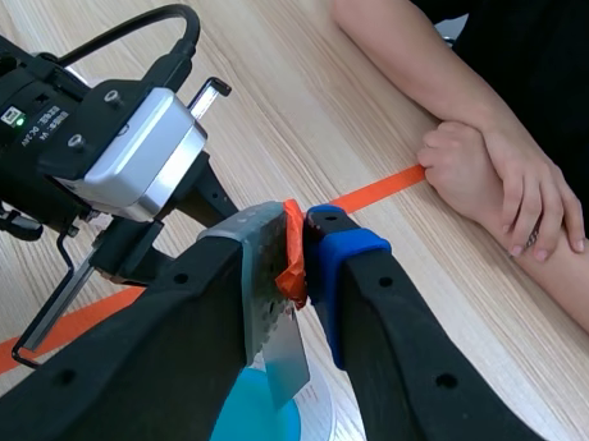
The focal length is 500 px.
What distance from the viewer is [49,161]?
185 millimetres

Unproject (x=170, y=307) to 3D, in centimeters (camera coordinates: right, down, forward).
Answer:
(-1.9, 1.4, 8.2)

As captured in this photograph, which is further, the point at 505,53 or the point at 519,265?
the point at 505,53

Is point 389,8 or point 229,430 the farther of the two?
point 389,8

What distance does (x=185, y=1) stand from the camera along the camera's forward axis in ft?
1.924

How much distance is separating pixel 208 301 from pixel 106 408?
0.027 meters

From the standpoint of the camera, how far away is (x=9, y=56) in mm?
234

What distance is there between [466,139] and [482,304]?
17.0 centimetres

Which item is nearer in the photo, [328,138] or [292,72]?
[328,138]

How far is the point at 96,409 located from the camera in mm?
64

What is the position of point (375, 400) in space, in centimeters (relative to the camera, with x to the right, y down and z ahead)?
(1.3, 2.9, 8.1)

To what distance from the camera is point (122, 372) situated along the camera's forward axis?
0.226 feet

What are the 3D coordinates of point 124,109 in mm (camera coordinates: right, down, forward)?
(-59, -39, 182)

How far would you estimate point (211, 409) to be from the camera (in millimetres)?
98

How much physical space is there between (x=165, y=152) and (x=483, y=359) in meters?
0.375

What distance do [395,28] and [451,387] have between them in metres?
0.562

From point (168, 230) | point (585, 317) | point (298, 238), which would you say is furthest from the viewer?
point (585, 317)

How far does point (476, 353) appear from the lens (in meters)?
0.449

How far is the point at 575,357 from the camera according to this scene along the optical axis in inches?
18.66

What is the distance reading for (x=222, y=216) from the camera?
0.860 ft

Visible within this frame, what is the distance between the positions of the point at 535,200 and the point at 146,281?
38.1 cm

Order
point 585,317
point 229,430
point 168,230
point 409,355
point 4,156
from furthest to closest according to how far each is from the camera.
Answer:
point 585,317 → point 168,230 → point 229,430 → point 4,156 → point 409,355

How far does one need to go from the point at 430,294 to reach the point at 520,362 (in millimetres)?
106
